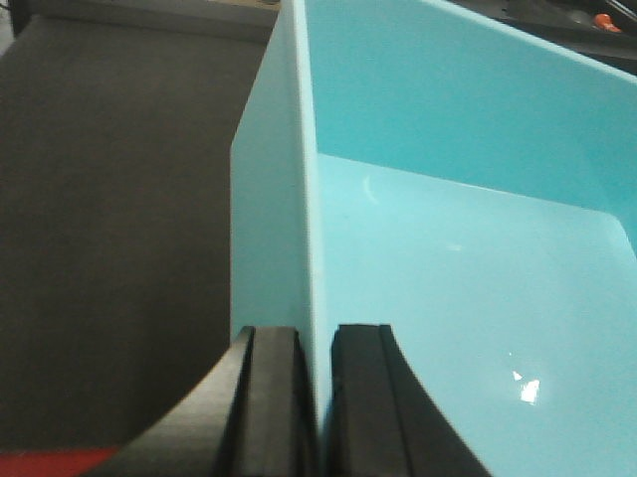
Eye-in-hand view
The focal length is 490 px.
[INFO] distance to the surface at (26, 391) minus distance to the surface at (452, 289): 167 millimeters.
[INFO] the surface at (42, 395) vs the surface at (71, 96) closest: The surface at (42, 395).
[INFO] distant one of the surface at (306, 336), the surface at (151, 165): The surface at (151, 165).
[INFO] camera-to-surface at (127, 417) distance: 430 millimeters.
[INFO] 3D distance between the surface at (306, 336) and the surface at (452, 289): 164 millimeters.
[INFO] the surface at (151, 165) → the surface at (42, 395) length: 337 millimeters.
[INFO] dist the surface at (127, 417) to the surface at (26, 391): 89 millimeters.
